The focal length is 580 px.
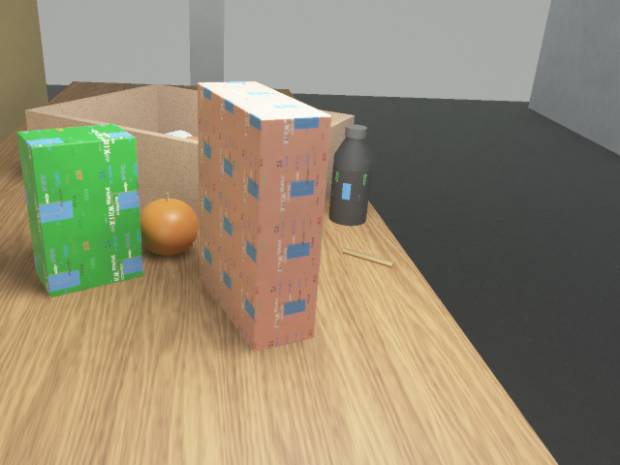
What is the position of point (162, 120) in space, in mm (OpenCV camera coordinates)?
(-280, -212, 1104)

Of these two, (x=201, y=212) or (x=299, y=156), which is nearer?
(x=299, y=156)

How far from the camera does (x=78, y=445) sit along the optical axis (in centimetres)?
42.5

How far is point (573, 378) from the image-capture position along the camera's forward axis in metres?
1.63

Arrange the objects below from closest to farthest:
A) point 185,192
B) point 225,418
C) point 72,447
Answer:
point 72,447 < point 225,418 < point 185,192

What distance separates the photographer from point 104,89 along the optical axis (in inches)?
63.72

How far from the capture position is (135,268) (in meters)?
0.65

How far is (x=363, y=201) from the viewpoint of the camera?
2.721ft

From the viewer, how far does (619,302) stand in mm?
2060

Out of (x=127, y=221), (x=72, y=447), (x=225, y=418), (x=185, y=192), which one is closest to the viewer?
(x=72, y=447)

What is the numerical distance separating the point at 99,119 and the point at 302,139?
1.988 ft

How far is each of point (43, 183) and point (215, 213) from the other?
6.53 inches

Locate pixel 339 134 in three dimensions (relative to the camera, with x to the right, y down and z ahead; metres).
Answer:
(0.046, -0.154, 0.912)

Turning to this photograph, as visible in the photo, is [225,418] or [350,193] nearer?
[225,418]

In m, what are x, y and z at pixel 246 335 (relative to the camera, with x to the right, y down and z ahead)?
(-0.060, 0.098, 0.554)

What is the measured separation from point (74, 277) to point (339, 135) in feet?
1.53

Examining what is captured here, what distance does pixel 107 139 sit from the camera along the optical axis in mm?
581

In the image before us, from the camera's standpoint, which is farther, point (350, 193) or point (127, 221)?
point (350, 193)

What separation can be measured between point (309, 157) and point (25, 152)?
0.29 m

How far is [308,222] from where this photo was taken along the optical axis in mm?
514

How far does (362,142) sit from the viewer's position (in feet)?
2.64

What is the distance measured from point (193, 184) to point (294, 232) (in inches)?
11.71

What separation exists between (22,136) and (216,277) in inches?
9.30
